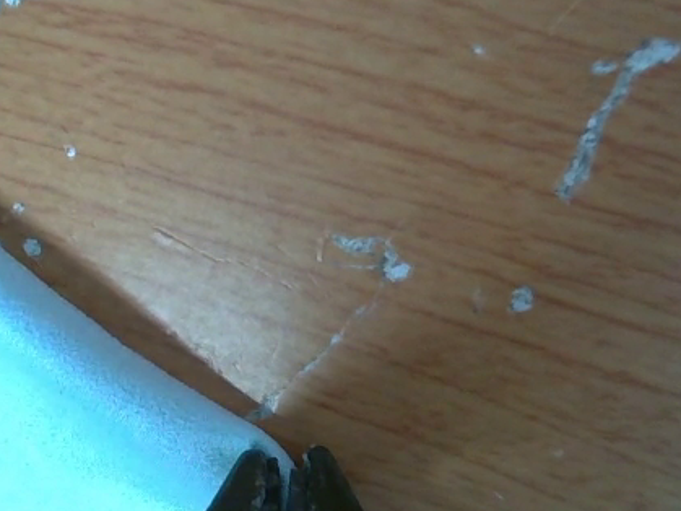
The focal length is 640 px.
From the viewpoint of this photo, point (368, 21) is 8 cm away.
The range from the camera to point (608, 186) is 8 cm.
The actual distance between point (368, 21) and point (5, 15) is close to 5 cm.
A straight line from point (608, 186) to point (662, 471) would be 4 cm long.
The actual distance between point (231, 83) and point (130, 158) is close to 2 cm.
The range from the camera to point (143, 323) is 10 cm.
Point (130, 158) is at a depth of 9 cm.
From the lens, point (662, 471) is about 9 cm away.
